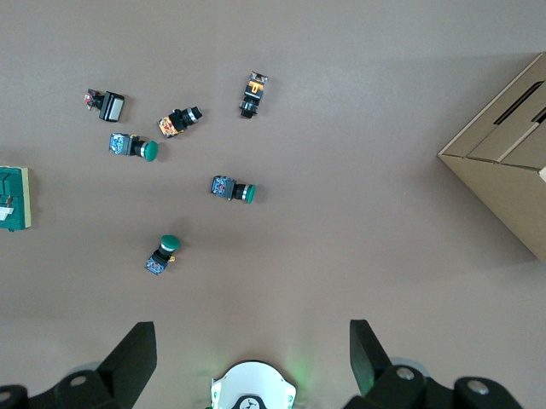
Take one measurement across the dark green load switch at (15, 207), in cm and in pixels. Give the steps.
Actual span ≈ 12.3 cm
Edge pixels: (15, 167), (15, 230)
Apparent span = 230 - 167 = 63 px
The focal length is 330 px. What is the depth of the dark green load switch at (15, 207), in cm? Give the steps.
Depth = focal length · actual span / apparent span = 330 · 12.3 / 63 = 64.4 cm
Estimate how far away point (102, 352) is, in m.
0.732
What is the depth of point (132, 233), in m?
0.665
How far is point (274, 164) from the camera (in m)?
0.628
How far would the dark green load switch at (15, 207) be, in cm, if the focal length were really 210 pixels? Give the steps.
Depth = focal length · actual span / apparent span = 210 · 12.3 / 63 = 41.0 cm
